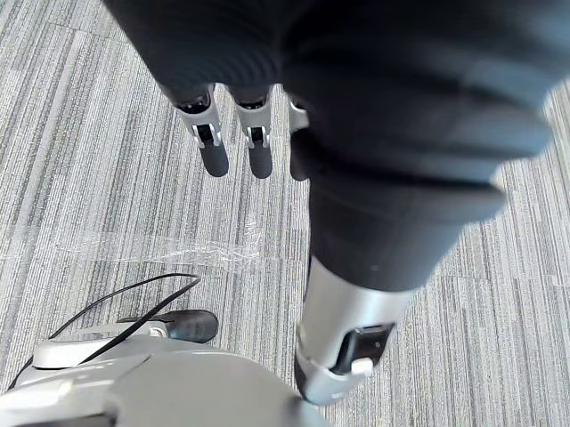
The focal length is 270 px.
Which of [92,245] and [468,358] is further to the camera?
[468,358]

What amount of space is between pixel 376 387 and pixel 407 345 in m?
0.135

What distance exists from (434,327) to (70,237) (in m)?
0.877

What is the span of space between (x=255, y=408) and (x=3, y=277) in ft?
1.857

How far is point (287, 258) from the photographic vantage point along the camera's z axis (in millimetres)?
636

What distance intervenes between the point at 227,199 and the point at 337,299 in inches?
22.45

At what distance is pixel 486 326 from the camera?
830mm

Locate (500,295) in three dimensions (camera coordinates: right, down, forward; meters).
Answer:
(0.665, 0.240, 0.879)

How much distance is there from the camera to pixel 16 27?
1.720 feet

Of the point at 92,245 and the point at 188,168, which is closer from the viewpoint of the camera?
the point at 92,245

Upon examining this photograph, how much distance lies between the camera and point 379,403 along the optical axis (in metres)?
0.644

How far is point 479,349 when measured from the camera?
0.799 m

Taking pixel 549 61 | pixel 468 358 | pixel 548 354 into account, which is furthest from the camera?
pixel 548 354

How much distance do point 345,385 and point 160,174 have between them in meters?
0.585

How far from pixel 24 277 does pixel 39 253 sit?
0.152 feet

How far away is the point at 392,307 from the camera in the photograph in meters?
0.066

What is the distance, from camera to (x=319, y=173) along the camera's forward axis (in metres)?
0.054

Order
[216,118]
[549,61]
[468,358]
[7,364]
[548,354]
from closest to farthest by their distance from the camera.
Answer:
1. [549,61]
2. [216,118]
3. [7,364]
4. [468,358]
5. [548,354]

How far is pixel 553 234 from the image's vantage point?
1045 millimetres

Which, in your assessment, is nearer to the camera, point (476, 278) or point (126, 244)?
point (126, 244)

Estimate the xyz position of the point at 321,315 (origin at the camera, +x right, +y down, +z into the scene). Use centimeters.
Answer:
(0.8, 2.5, 7.3)

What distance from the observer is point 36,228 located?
0.481 metres

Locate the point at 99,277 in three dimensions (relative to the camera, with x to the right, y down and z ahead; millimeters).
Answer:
(-361, 103, 501)
